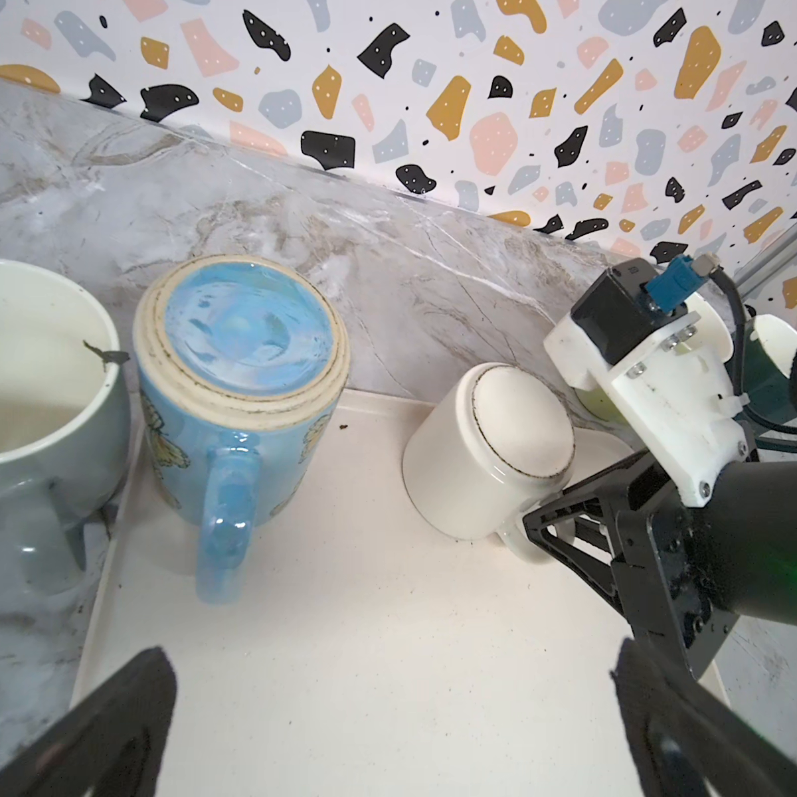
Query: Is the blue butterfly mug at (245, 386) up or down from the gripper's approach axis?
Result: The gripper should go up.
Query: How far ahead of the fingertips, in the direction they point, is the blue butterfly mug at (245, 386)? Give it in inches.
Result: Still 3.4 in.
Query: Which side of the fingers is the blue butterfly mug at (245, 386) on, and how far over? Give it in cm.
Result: Around 5.6 cm to the left.
